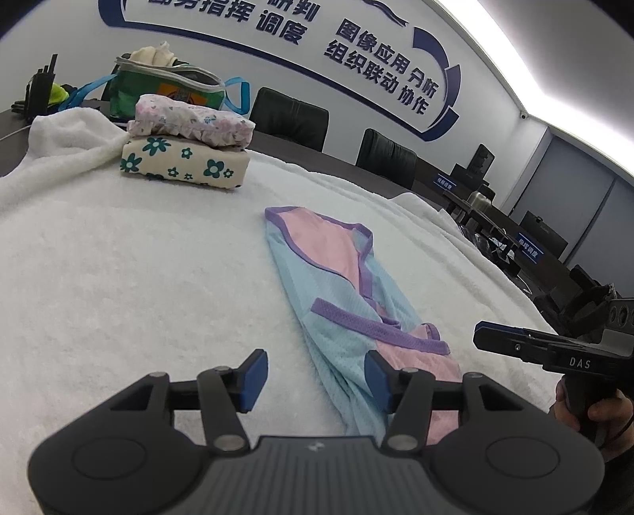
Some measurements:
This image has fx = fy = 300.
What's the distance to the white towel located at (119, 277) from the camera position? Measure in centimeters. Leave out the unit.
18.7

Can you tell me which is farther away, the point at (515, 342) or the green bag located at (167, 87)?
green bag located at (167, 87)

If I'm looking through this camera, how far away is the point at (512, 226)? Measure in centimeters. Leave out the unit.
219.4

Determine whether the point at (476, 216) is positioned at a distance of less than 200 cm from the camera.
yep

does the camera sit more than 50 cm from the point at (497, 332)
nope

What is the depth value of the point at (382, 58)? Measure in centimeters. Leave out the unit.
221.9

